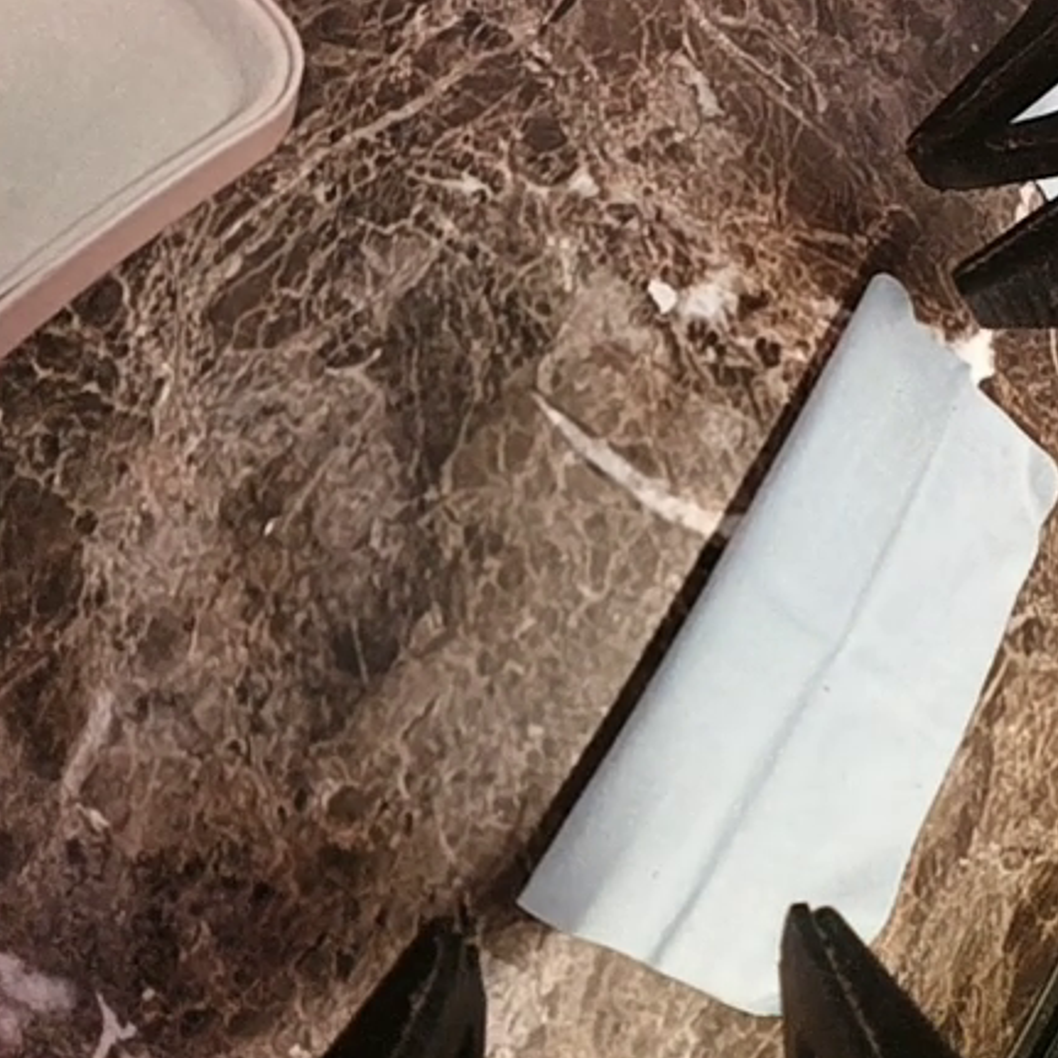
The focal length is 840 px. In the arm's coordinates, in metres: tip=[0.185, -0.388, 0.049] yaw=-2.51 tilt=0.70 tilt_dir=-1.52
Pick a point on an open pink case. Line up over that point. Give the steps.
Open pink case: pixel (23, 133)
Where the gripper would land: (540, 877)
Error right in the picture ≈ -0.089 m
Error up in the picture ≈ 0.114 m
Picture right, in the arm's axes = (cos(yaw), sin(yaw)) = (cos(-2.51), sin(-2.51)) = (-0.807, -0.590)
Picture up, in the arm's axes = (-sin(yaw), cos(yaw)) = (0.590, -0.807)
Move = error right · picture right + error up · picture up = -0.089 · (-0.807, -0.590) + 0.114 · (0.590, -0.807) = (0.139, -0.039) m
Target = tip + move = (0.185, -0.388) + (0.139, -0.039) = (0.324, -0.427) m
Length of the move = √(0.139² + (-0.039)²) = 0.144 m
Lined up already (within 0.02 m)? 0.144 ≥ 0.02, so no
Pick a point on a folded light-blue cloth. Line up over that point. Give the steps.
Folded light-blue cloth: pixel (833, 673)
Where the gripper would land: (540, 877)
Error right in the picture ≈ 0.056 m
Error up in the picture ≈ 0.029 m
Picture right, in the arm's axes = (cos(yaw), sin(yaw)) = (cos(-2.51), sin(-2.51)) = (-0.807, -0.590)
Picture up, in the arm's axes = (-sin(yaw), cos(yaw)) = (0.590, -0.807)
Move = error right · picture right + error up · picture up = 0.056 · (-0.807, -0.590) + 0.029 · (0.590, -0.807) = (-0.028, -0.056) m
Target = tip + move = (0.185, -0.388) + (-0.028, -0.056) = (0.157, -0.444) m
Length of the move = √((-0.028)² + (-0.056)²) = 0.063 m
Lined up already (within 0.02 m)? 0.063 ≥ 0.02, so no
